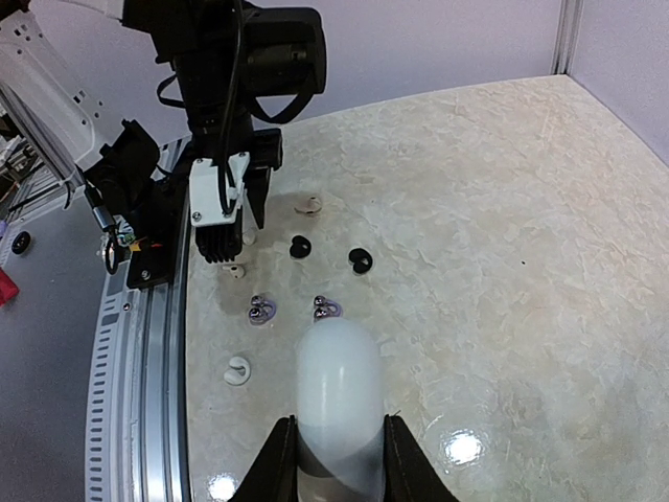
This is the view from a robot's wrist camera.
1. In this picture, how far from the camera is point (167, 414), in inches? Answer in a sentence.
The range from the camera to point (167, 414) is 11.7 in.
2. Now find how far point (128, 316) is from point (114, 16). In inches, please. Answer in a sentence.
In the real scene, point (114, 16) and point (128, 316) are separated by 12.7 in, point to point.
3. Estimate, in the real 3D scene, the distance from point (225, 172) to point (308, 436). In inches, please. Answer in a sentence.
The straight-line distance between point (225, 172) and point (308, 436) is 9.1 in.
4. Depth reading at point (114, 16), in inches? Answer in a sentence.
Point (114, 16) is at a depth of 7.4 in.
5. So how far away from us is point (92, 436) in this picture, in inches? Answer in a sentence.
The depth of point (92, 436) is 11.3 in.
